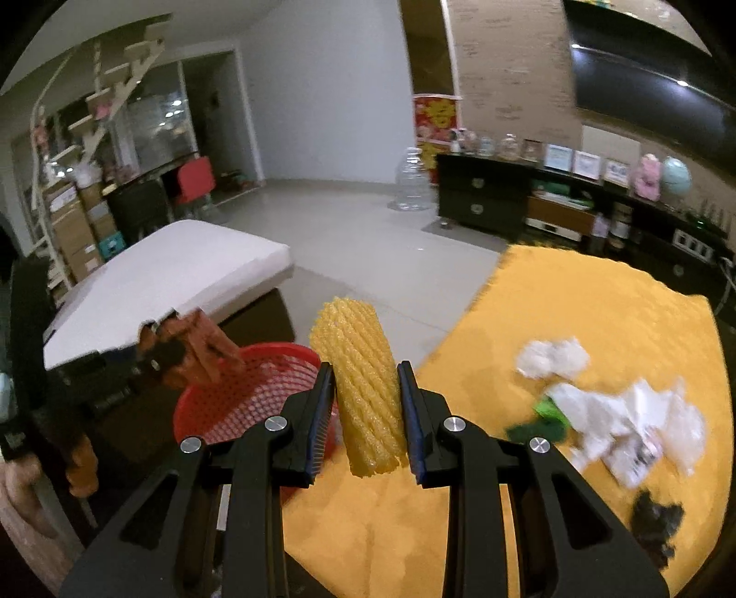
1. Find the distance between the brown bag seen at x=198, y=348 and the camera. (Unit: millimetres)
The depth is 202 mm.
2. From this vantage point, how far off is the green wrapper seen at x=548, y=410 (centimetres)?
22.4 cm.
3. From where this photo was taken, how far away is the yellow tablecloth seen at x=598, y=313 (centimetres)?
That's 34.4 cm.
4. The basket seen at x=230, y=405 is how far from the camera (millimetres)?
Around 368 mm.
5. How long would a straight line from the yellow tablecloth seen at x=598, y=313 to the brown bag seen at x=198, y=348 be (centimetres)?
I get 53.2 cm.
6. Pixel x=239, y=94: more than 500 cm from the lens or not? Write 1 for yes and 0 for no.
0
